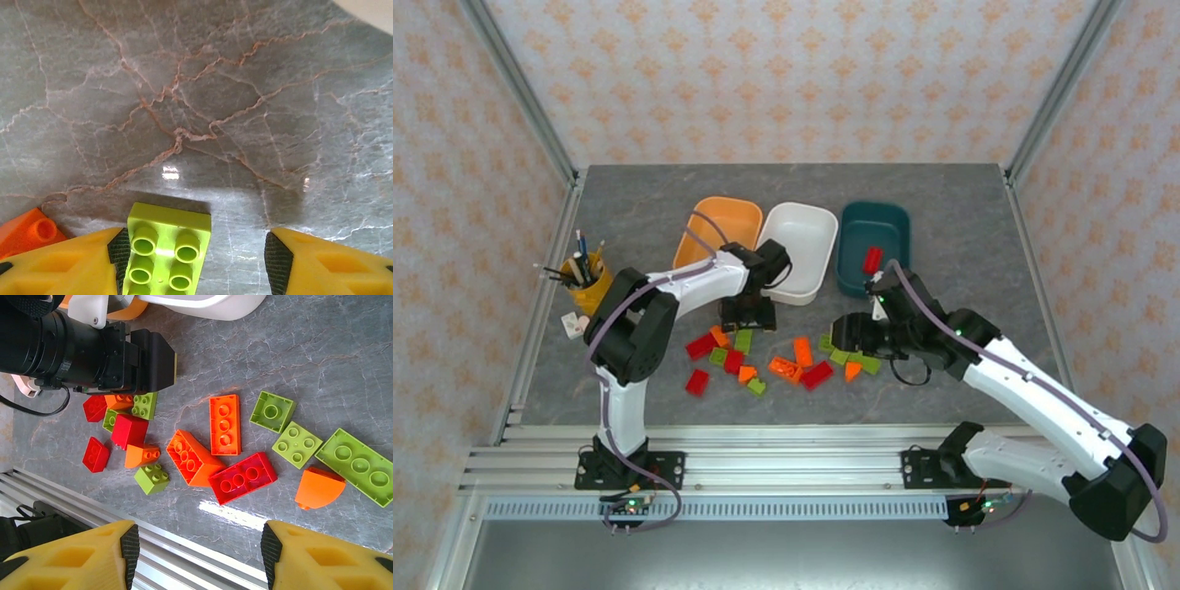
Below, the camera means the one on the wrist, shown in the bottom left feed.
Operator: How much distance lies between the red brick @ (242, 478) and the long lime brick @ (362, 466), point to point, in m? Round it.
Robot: 0.10 meters.
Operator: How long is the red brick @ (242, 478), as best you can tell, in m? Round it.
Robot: 0.07 meters.
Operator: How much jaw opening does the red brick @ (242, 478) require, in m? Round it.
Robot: 0.03 meters.
